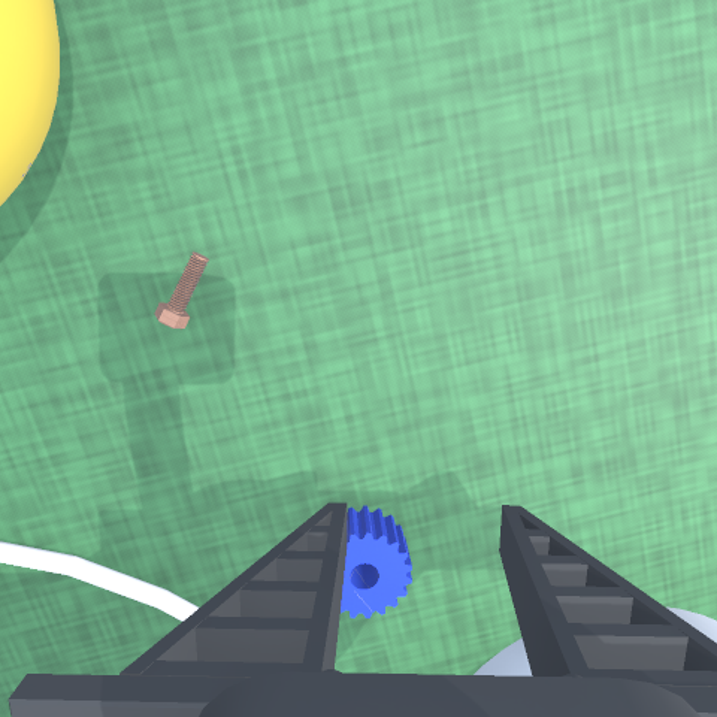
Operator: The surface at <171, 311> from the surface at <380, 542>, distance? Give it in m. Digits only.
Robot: 0.088
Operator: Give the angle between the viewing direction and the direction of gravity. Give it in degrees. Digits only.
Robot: 15
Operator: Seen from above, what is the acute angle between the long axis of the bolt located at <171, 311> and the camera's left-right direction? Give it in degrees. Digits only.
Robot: 62
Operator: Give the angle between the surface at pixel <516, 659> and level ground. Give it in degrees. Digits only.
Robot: 83
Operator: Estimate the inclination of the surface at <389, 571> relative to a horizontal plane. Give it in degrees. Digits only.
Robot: 0
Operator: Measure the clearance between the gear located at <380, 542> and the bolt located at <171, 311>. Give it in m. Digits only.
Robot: 0.073
